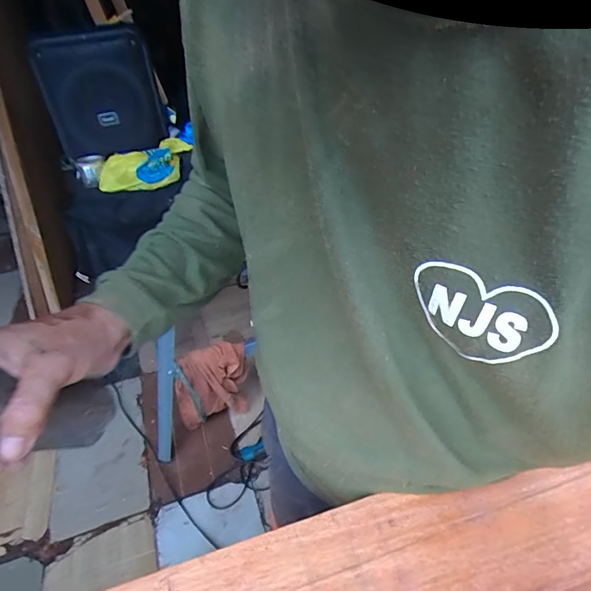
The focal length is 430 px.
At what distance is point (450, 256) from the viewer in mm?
214

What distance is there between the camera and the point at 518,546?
32.7 centimetres

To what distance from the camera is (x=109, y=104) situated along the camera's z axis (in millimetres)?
1082

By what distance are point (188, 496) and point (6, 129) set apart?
1.31 meters

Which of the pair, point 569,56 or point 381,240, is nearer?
point 569,56

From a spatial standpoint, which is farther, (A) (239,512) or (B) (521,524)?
(A) (239,512)

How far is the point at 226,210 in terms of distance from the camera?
16.87 inches

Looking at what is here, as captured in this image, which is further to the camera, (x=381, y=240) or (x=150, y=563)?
(x=150, y=563)

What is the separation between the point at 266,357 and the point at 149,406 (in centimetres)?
145.2

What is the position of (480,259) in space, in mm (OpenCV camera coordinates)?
(90, -18, 209)

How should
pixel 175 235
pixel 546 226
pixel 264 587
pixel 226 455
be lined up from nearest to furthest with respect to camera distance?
pixel 546 226, pixel 264 587, pixel 175 235, pixel 226 455

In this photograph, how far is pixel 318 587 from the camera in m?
0.32

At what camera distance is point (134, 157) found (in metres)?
1.06

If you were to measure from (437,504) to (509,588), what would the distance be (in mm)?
70

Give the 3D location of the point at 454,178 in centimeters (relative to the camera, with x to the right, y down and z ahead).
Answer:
(7.1, -5.2, 19.4)

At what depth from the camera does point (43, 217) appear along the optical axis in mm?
1732

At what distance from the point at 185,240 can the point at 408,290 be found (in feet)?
0.77

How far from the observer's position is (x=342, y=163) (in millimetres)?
232

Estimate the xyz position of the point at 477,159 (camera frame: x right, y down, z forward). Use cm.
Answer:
(7.8, -5.9, 18.6)

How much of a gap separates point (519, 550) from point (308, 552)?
0.521 feet

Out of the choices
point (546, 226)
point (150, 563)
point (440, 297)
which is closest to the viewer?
point (546, 226)

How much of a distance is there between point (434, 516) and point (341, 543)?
0.08 meters

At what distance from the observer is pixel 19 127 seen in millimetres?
1458
